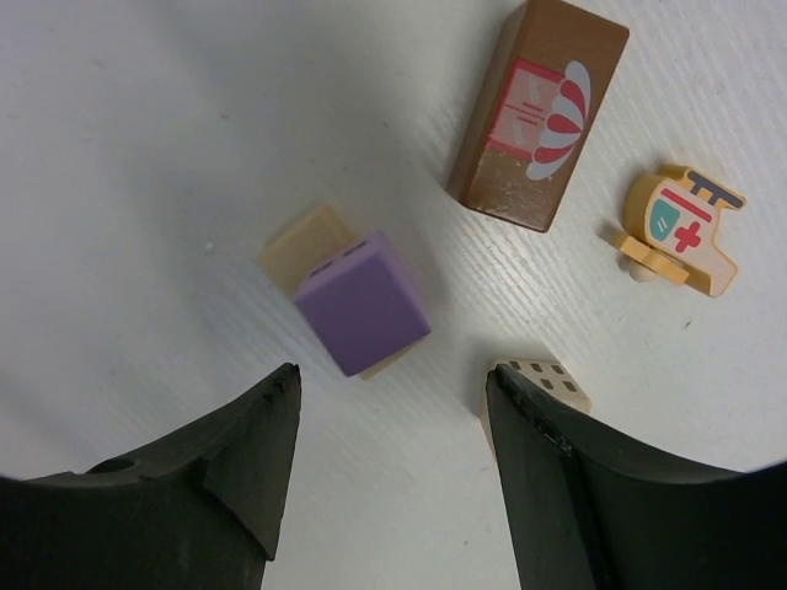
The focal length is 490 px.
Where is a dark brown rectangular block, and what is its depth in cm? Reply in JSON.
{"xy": [558, 52], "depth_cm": 13.0}
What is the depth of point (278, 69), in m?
0.155
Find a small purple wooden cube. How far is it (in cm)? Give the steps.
Location: (359, 300)
Edge pixels: (333, 257), (390, 354)
Size in the image = √((390 - 333)² + (354 - 257)²) = 113 px
Actual size ≈ 3.5 cm
Distance from the camera = focal length · actual size / size in the image = 490 · 3.5 / 113 = 15.2 cm
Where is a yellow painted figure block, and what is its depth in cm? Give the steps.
Location: (676, 203)
Edge pixels: (670, 280), (696, 171)
Size in the image = √((696 - 670)² + (280 - 171)²) = 112 px
Actual size ≈ 3.9 cm
Distance from the camera = focal length · actual size / size in the image = 490 · 3.9 / 112 = 17.1 cm
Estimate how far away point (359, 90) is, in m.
0.158
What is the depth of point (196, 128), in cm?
15.9
